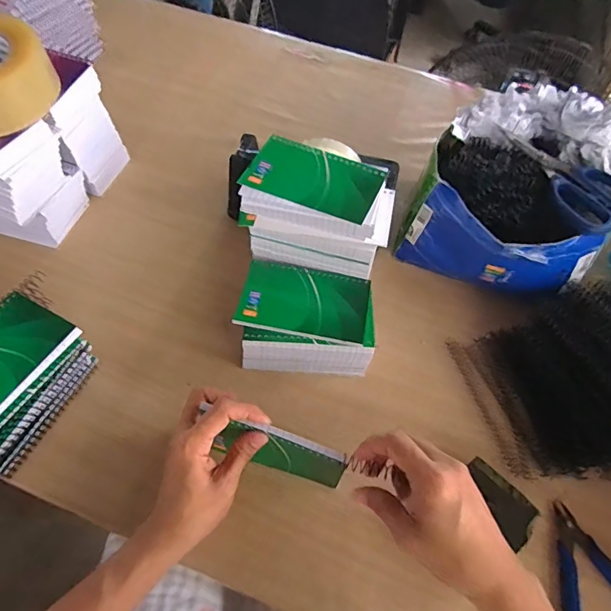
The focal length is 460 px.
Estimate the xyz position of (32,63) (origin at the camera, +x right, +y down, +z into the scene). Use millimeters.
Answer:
(-280, -248, 474)

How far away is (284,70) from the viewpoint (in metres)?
0.822

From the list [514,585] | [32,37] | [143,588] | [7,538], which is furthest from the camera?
[7,538]

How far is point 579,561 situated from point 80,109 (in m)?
0.703

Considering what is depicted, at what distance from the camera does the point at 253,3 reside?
94.89 inches

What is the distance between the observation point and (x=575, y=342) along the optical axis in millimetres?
478

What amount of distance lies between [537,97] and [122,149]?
0.548m

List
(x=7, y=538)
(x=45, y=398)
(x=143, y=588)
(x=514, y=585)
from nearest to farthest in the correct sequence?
(x=514, y=585), (x=143, y=588), (x=45, y=398), (x=7, y=538)

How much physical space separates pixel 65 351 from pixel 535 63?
7.988 ft

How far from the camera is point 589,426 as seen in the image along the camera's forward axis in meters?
0.457

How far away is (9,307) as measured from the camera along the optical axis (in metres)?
0.436

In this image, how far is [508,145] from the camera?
53.2 cm

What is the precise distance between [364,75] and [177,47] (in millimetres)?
347

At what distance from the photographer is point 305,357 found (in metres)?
0.469

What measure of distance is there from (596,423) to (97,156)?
66.3cm

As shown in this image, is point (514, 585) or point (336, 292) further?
point (336, 292)

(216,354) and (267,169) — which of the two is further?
(216,354)

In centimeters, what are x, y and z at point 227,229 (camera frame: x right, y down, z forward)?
(-10.5, -10.2, 61.8)

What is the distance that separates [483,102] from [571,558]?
0.472 meters

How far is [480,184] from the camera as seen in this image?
47.9 cm

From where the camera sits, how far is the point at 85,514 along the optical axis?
16.85 inches

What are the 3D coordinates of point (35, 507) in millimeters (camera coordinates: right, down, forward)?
(-744, 557, 1274)
